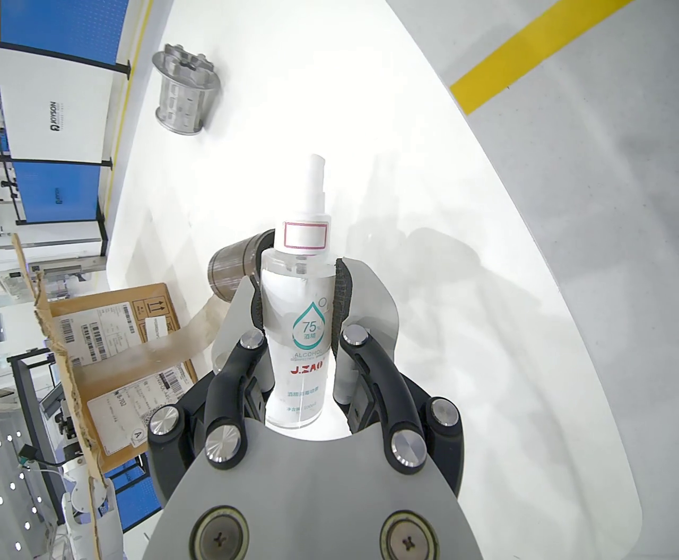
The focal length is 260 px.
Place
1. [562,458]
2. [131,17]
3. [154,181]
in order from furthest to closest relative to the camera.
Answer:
[131,17], [154,181], [562,458]

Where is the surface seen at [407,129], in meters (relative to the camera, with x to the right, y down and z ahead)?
(0.047, -0.079, 0.132)

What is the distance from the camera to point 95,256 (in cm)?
452.2

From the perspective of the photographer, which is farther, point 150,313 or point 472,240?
point 150,313

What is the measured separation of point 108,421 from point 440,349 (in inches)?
15.93

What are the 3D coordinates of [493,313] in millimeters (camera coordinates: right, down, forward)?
(85, 18, 120)

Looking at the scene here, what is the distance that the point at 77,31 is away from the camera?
1844 millimetres

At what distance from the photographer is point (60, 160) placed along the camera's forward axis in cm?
290.5

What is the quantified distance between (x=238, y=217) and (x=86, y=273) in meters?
5.438

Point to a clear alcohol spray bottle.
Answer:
[298, 317]

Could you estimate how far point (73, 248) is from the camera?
13.535ft

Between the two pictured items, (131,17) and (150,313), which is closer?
(150,313)

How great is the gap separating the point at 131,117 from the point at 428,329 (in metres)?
3.336

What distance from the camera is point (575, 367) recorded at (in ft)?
0.331

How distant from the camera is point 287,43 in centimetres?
17.5

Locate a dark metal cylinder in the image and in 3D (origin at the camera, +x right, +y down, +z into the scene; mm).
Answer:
(234, 261), at (-59, -10, 176)

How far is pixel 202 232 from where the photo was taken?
1.045ft

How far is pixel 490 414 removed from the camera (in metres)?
0.128

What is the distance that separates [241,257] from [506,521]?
223 mm
